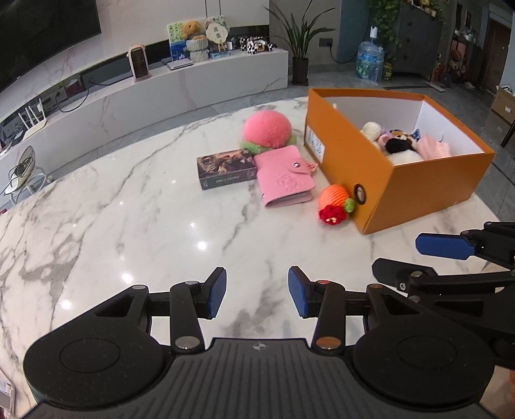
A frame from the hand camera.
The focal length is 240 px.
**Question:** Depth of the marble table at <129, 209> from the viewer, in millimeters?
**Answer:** 341

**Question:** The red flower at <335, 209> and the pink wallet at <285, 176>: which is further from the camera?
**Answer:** pink wallet

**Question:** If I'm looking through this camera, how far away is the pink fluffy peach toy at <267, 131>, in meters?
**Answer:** 0.366

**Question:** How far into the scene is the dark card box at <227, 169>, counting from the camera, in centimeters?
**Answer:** 35.5

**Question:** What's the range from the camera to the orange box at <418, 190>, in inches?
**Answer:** 10.1

